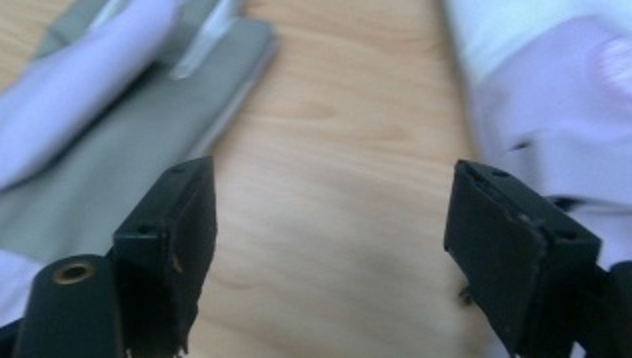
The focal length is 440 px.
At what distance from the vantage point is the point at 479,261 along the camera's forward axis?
90mm

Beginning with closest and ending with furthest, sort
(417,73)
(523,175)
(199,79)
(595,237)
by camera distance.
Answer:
(595,237) → (523,175) → (199,79) → (417,73)

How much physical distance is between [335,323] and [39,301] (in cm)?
12.4

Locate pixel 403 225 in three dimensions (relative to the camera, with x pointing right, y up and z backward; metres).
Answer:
(0.036, -0.019, -0.187)

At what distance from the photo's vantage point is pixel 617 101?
6.55 inches

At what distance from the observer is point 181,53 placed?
207 millimetres

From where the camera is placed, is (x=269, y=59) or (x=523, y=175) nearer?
(x=523, y=175)

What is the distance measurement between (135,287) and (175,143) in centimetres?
11.8

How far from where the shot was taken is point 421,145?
0.207m

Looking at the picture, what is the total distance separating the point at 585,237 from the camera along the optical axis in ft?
0.232

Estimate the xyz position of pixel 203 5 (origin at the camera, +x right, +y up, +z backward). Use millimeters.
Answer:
(-60, 93, -226)

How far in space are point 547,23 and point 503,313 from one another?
0.153 meters

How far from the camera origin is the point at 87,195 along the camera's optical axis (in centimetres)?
16.2

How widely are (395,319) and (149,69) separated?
153 millimetres

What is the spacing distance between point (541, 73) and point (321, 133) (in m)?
0.095

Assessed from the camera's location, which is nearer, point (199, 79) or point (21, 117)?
point (21, 117)

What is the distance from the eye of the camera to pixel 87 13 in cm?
22.5

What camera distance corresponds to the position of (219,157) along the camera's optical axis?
20.4 cm

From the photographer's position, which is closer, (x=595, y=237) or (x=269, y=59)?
(x=595, y=237)

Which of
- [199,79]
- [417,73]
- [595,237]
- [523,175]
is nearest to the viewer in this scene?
[595,237]

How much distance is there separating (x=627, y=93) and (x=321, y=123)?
122mm

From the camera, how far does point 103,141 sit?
0.174m

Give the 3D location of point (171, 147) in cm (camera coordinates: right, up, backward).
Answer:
(-6.1, 1.3, -17.8)
